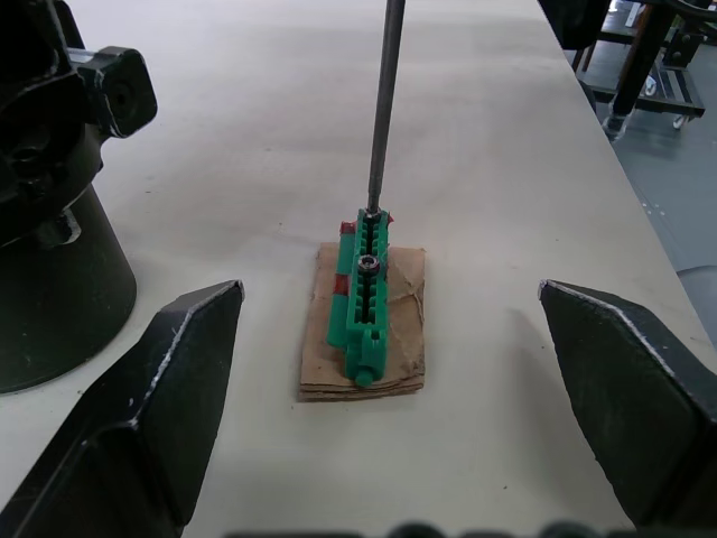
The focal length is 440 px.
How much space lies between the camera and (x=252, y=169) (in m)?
0.163

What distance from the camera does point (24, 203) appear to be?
70 millimetres

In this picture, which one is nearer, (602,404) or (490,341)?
(602,404)

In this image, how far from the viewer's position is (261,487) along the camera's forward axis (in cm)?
8.3

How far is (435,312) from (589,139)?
0.397 ft

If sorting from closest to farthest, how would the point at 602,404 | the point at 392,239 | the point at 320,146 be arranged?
1. the point at 602,404
2. the point at 392,239
3. the point at 320,146

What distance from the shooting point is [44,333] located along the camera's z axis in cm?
9.1

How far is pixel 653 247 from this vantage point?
133mm

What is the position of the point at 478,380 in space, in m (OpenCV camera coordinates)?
(0.027, 0.025, 0.100)

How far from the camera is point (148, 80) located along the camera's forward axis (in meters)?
0.077

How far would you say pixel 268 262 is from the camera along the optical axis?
128 mm

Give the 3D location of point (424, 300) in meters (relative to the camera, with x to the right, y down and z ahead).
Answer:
(0.017, 0.009, 0.117)

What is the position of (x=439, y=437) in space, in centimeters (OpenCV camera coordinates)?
(1.7, 3.5, 9.1)

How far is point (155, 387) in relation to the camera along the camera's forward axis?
0.061 metres

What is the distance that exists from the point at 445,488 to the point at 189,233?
0.101 meters

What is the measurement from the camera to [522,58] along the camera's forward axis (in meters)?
0.252

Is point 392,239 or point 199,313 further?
point 392,239

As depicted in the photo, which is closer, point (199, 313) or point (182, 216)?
point (199, 313)

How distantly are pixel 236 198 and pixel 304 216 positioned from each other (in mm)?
26

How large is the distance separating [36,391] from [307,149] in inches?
4.65

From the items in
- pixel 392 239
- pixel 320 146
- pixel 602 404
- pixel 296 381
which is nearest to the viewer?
pixel 602 404

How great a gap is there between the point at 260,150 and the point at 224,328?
10.2 centimetres

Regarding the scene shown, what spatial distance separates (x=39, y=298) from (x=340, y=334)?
0.060m
